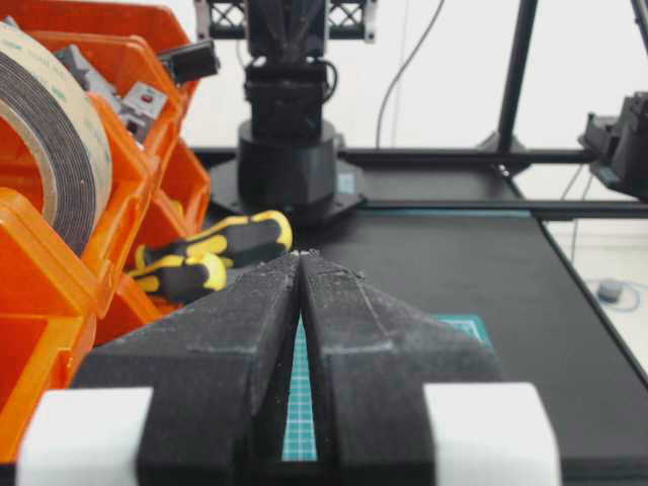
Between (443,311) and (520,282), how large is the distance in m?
0.57

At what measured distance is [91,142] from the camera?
0.808 feet

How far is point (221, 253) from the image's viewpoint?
393mm

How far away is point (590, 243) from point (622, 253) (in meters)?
0.10

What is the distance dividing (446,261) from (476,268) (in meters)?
0.03

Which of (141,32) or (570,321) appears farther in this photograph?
(141,32)

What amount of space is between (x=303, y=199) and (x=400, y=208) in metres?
0.13

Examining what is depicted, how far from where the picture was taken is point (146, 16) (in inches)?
18.28

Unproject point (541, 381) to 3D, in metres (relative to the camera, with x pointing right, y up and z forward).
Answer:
(0.036, -0.022, 0.101)

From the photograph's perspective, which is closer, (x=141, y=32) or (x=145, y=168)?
(x=145, y=168)

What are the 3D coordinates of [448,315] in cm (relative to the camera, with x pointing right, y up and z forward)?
(3.1, -1.7, 14.7)

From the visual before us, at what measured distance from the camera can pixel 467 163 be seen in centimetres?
94.9

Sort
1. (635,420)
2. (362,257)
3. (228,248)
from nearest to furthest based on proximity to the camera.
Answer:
1. (635,420)
2. (228,248)
3. (362,257)

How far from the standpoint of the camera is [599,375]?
9.0 centimetres

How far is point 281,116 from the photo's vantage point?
29.65 inches

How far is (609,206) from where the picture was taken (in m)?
0.81

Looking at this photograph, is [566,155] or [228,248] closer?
[228,248]

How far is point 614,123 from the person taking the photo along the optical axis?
94.1 centimetres

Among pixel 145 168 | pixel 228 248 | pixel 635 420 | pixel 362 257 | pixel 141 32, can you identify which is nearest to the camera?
pixel 635 420

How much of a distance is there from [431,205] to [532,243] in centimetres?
13.0

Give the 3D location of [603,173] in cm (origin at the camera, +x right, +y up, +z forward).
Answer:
(40.1, 8.9, 88.1)

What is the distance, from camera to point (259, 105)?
74.8 centimetres

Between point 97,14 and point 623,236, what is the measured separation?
2.17 m
